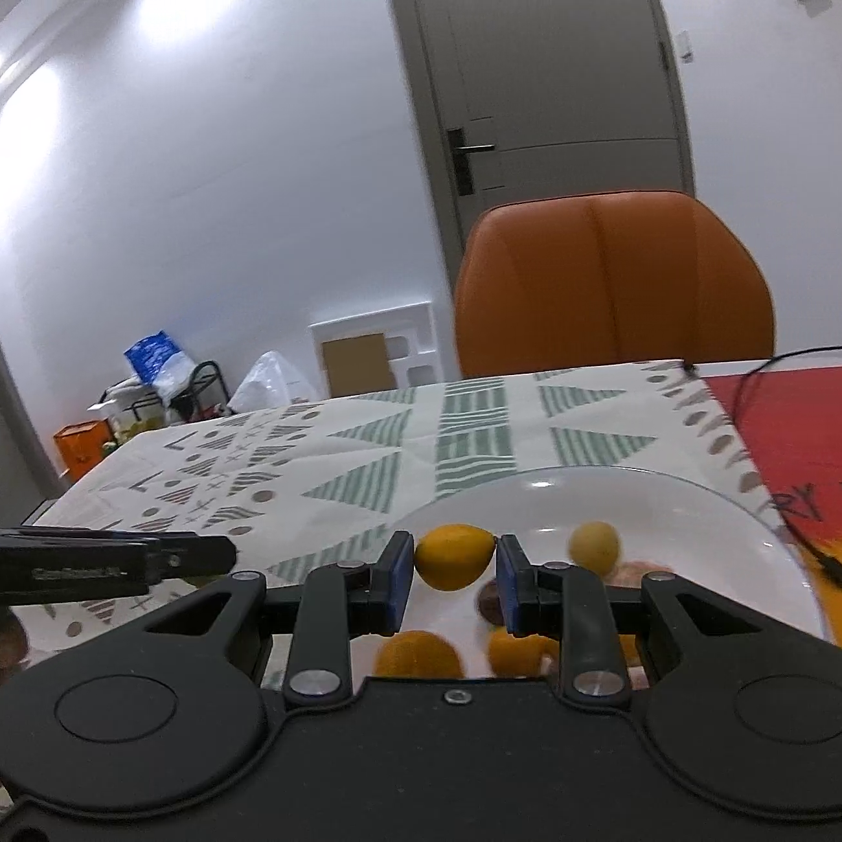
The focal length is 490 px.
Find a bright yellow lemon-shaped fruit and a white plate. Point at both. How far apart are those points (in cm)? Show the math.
Bright yellow lemon-shaped fruit: pixel (455, 563), depth ≈ 12.7 cm
White plate: pixel (736, 518), depth ≈ 19.7 cm
Offset across the image ≈ 13.1 cm
Depth offset = 19.7 - 12.7 = 7.0 cm
Total distance = √(offset across the image² + depth offset²) = √(13.1² + 7.0²) = 14.9 cm
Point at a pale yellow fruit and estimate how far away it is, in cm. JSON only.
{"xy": [597, 546], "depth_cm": 22.2}
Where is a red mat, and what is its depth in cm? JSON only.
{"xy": [833, 440], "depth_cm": 28.9}
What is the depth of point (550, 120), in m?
1.332
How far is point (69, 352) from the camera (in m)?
1.884
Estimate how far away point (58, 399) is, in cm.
202.4
